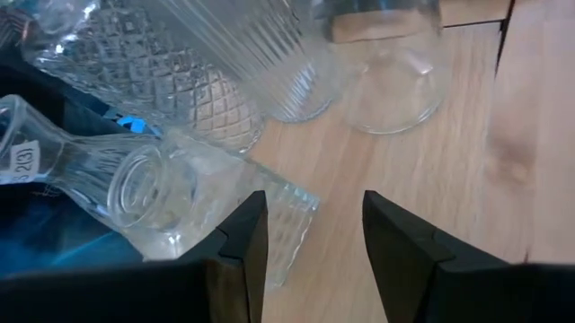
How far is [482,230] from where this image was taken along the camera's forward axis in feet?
0.799

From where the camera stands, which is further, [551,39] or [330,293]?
[551,39]

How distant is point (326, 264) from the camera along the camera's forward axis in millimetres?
151

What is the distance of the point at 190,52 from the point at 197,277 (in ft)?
0.384

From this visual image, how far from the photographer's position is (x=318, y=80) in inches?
6.61

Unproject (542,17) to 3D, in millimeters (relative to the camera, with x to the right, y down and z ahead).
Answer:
(244, -136, 277)

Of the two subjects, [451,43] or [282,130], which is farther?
[282,130]

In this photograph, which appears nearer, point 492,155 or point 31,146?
point 31,146

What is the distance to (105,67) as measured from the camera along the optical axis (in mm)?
120

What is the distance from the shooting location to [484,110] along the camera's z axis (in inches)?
5.44

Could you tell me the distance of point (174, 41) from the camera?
12.4 centimetres

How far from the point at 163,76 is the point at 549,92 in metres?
0.311

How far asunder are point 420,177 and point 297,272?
0.080 m

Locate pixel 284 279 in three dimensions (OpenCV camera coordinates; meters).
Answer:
(-0.001, 0.065, 0.158)

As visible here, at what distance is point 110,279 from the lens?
0.122 feet

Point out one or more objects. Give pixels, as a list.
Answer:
- ribbed square clear vase (172,211)

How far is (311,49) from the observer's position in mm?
153

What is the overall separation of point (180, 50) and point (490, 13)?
0.155 metres
